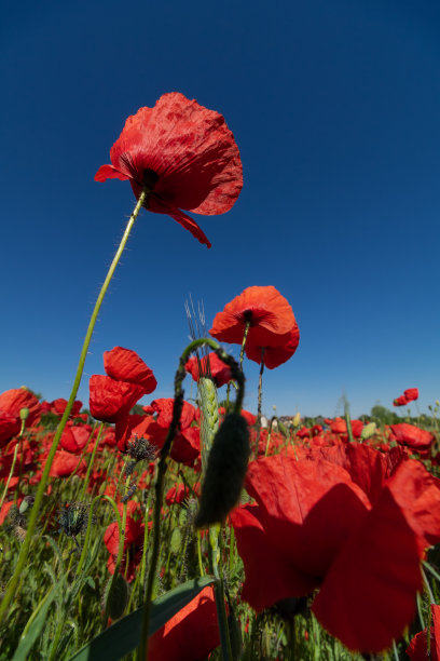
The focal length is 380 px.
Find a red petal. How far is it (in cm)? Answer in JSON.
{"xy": [373, 581], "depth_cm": 8.0}
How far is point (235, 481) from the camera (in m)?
0.068
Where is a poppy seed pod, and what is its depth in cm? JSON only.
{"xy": [224, 471], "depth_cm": 6.8}
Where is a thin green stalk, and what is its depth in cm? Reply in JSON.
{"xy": [164, 468], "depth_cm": 7.6}
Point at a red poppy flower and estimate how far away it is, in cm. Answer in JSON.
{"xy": [178, 160], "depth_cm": 18.2}
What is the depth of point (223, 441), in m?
0.069
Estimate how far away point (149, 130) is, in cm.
18.0
